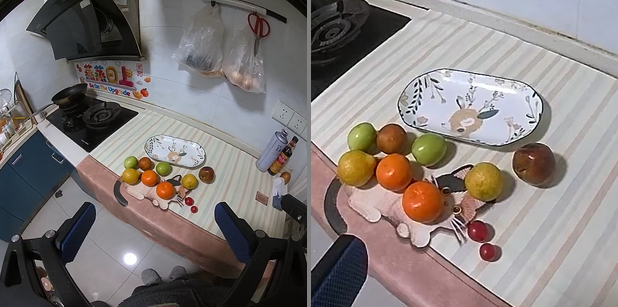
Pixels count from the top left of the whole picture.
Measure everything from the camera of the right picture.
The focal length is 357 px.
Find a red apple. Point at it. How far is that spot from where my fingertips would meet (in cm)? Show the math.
Where the fingertips would meet: pixel (517, 235), depth ≈ 12.9 cm
Red apple: pixel (533, 163), depth ≈ 53.3 cm
Ahead = object depth - fingertip depth = 53.3 - 12.9 = 40.4 cm
Right of the fingertips ≈ 2.7 cm
Down from the fingertips ≈ 0.4 cm
Total distance = sqrt(ahead^2 + right^2 + down^2) = sqrt(40.4^2 + 2.7^2 + 0.4^2) = 40.5 cm
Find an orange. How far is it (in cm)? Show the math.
Pixel: (423, 200)
Edge pixels: (422, 181), (422, 223)
Apparent size = 223 - 181 = 42 px
True size ≈ 6.4 cm
Distance from the camera = focal length * true size / apparent size = 357 * 6.4 / 42 = 54.4 cm
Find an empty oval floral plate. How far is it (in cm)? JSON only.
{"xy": [473, 107], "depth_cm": 67.4}
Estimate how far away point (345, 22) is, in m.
0.87
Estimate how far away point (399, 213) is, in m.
0.55
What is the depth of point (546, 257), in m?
0.50
